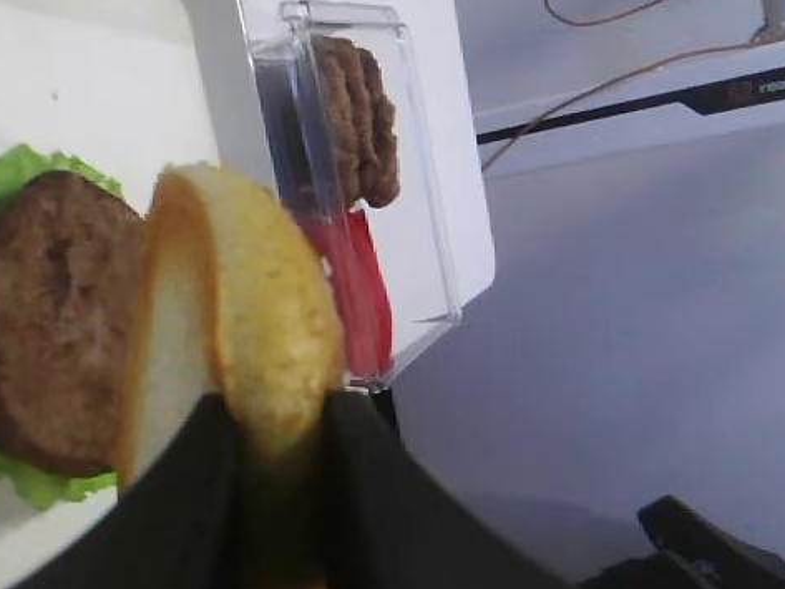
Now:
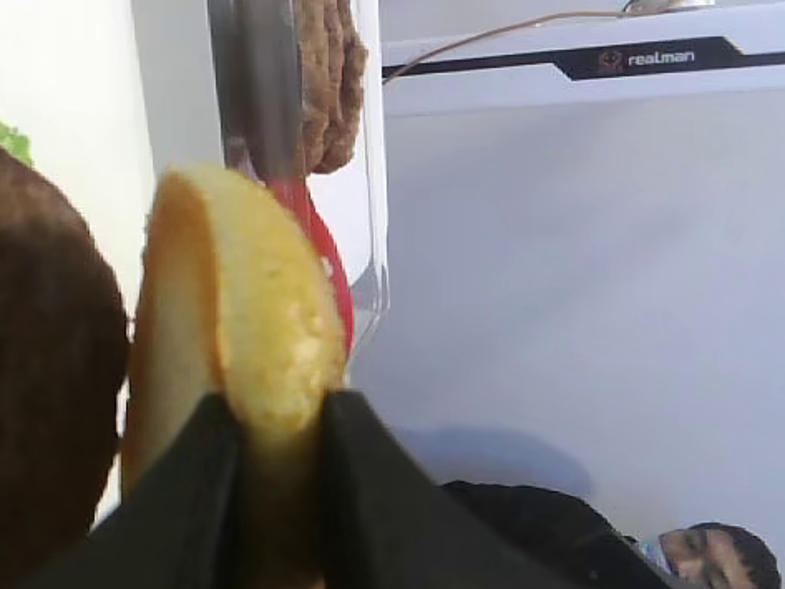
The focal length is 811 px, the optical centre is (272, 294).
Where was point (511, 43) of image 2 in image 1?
[633, 89]
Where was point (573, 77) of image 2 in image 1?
[703, 112]
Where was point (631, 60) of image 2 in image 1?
[763, 88]
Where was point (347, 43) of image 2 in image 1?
[375, 103]
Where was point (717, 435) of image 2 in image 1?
out of view
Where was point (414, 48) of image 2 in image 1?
[533, 108]
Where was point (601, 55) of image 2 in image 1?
[730, 87]
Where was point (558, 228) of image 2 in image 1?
[737, 269]
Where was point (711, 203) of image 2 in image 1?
out of view
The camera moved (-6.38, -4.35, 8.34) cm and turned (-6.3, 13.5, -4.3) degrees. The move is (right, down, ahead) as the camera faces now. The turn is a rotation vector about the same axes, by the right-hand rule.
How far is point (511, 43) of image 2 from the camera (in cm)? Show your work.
Same point in image 1: (633, 89)
Lens distortion: small
Corrected for the turn = (633, 89) rotated by (6.3, -13.5, 4.3) degrees = (446, 30)
Shift in x = 446 − 511 = -65 px
Pixels from centre = 446 − 272 = 174 px
Depth = (focal length × move right − pixels from centre × move ahead) ÷ shift = (811 × (-6.38) − 174 × 8.34) ÷ (-65) = (-5174.18 − 1451.16) ÷ (-65) = -6625.34 ÷ (-65) = 101.9 cm
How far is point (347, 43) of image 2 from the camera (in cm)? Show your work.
Same point in image 1: (375, 103)
Lens distortion: small
Corrected for the turn = (375, 103) rotated by (6.3, -13.5, 4.3) degrees = (201, 8)
Shift in x = 201 − 347 = -146 px
Pixels from centre = 201 − 272 = -71 px
Depth = (focal length × move right − pixels from centre × move ahead) ÷ shift = (811 × (-6.38) − (-71) × 8.34) ÷ (-146) = (-5174.18 − (-592.14)) ÷ (-146) = -4582.04 ÷ (-146) = 31.4 cm
